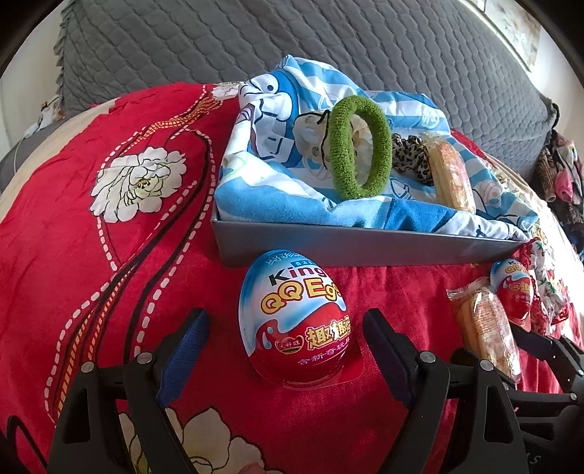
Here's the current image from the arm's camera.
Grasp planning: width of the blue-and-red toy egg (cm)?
4.8

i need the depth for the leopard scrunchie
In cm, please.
20.0

